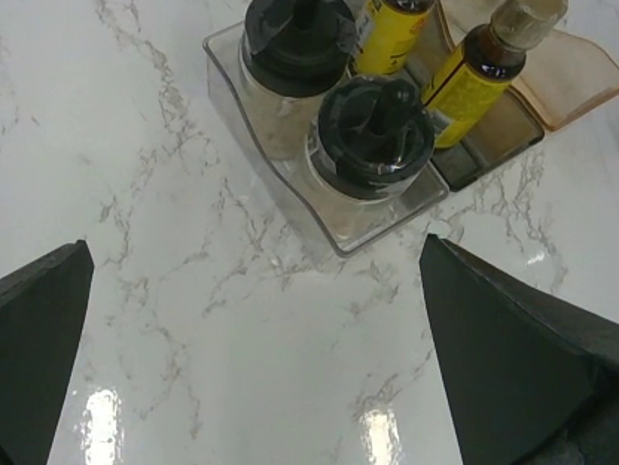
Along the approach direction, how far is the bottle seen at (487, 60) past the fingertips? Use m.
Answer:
About 0.18 metres.
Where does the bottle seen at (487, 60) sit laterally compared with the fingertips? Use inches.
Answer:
5 inches to the right, more or less.
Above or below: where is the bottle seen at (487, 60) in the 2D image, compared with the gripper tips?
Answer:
The bottle seen at (487, 60) appears above the gripper tips in the 2D image.
